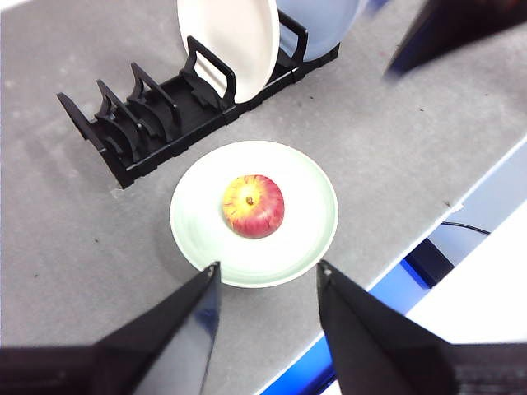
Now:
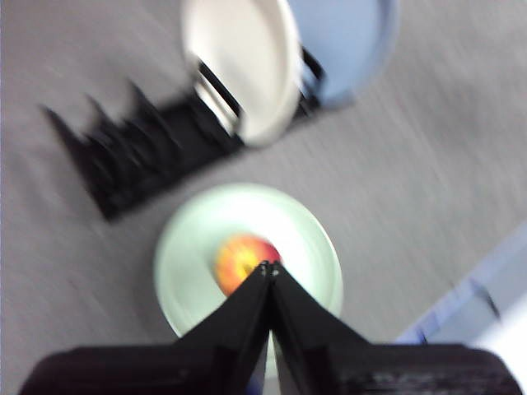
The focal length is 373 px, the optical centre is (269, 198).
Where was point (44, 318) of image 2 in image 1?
[76, 271]
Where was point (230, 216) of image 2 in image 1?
[232, 167]
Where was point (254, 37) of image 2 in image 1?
[232, 1]
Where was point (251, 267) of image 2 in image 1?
[254, 199]
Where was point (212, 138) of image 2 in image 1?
[208, 104]
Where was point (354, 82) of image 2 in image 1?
[332, 33]
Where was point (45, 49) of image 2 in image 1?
[49, 51]
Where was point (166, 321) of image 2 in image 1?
[186, 260]
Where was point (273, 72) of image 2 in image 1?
[253, 27]
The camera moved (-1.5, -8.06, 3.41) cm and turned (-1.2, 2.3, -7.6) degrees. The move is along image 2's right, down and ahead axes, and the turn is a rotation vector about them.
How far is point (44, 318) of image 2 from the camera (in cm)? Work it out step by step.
Same point in image 1: (76, 271)
Lens distortion: small
With the camera's turn undone = (76, 271) rotated by (1.2, -2.3, 7.6) degrees = (50, 237)
Disparity in y = 237 - 318 = -81 px
Pixels from centre = 237 - 198 = 39 px
Depth = (focal length * move down - pixels from centre * move ahead) / disparity = (373 * (-8.06) - 39 * 3.41) / (-81) = (-3006.38 - 132.99) / (-81) = -3139.37 / (-81) = 38.8 cm
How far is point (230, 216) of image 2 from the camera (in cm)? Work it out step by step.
Same point in image 1: (232, 167)
Lens distortion: small
With the camera's turn undone = (232, 167) rotated by (1.2, -2.3, 7.6) degrees = (222, 153)
Disparity in y = 153 - 216 = -63 px
Pixels from centre = 153 - 198 = -45 px
Depth = (focal length * move down - pixels from centre * move ahead) / disparity = (373 * (-8.06) - (-45) * 3.41) / (-63) = (-3006.38 - (-153.45)) / (-63) = -2852.93 / (-63) = 45.3 cm
